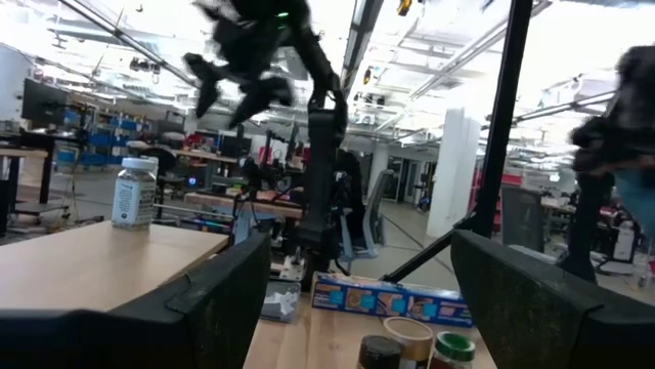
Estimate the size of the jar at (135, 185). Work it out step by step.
True size ≈ 10.9 cm
Opposite edges: (130, 229), (139, 158)
Size in the image = √((139 - 130)² + (229 - 158)²) = 72 px
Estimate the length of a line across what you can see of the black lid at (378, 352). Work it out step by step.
True size ≈ 4.3 cm
Opposite edges: (359, 352), (400, 352)
Size in the image = 400 - 359 = 41 px
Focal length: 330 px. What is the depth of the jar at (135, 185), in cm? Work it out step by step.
Depth = focal length · true size / size in the image = 330 · 10.9 / 72 = 50.0 cm
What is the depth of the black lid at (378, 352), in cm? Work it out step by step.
Depth = focal length · true size / size in the image = 330 · 4.3 / 41 = 34.6 cm
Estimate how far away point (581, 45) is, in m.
3.441
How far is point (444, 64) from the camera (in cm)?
443.1
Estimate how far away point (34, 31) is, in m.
4.335
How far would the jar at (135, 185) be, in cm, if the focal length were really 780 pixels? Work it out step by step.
Depth = focal length · true size / size in the image = 780 · 10.9 / 72 = 118.1 cm
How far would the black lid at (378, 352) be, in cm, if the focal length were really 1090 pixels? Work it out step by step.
Depth = focal length · true size / size in the image = 1090 · 4.3 / 41 = 114.3 cm
